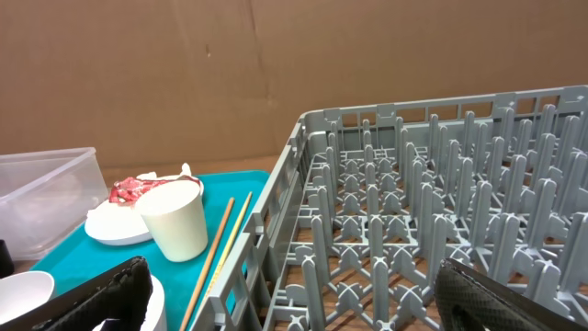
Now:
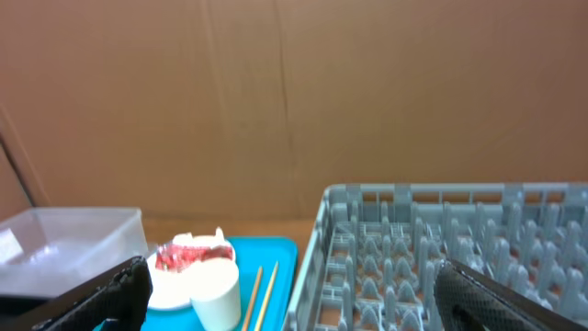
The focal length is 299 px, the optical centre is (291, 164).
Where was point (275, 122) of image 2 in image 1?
[241, 42]
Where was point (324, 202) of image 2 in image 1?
[299, 123]
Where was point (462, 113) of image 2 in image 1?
[449, 16]
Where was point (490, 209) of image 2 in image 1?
[480, 121]
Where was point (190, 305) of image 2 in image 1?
[150, 237]
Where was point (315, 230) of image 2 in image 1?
[287, 146]
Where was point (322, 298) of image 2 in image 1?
[299, 218]
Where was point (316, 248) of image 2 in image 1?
[289, 165]
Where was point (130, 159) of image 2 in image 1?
[83, 101]
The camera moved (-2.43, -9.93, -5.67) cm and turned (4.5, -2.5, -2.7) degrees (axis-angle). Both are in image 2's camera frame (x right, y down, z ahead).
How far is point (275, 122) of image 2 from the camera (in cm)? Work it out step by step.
Match in image 1: (241, 42)
Lens distortion: small
Without the rotation = (241, 42) rotated by (-4.5, 2.5, 2.7) degrees = (261, 67)
Disparity in y = 67 − 122 = -55 px
Pixels from centre = 67 − 164 = -97 px
Depth = (focal length × move down − pixels from centre × move ahead) / disparity = (299 × (-9.93) − (-97) × (-5.67)) / (-55) = (-2969.07 − 549.99) / (-55) = -3519.06 / (-55) = 64.0 cm
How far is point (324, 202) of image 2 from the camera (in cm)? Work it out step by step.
Match in image 1: (299, 123)
Lens distortion: small
Without the rotation = (299, 123) rotated by (-4.5, 2.5, 2.7) degrees = (313, 147)
Disparity in y = 147 − 202 = -55 px
Pixels from centre = 147 − 164 = -17 px
Depth = (focal length × move down − pixels from centre × move ahead) / disparity = (299 × (-9.93) − (-17) × (-5.67)) / (-55) = (-2969.07 − 96.39) / (-55) = -3065.46 / (-55) = 55.7 cm
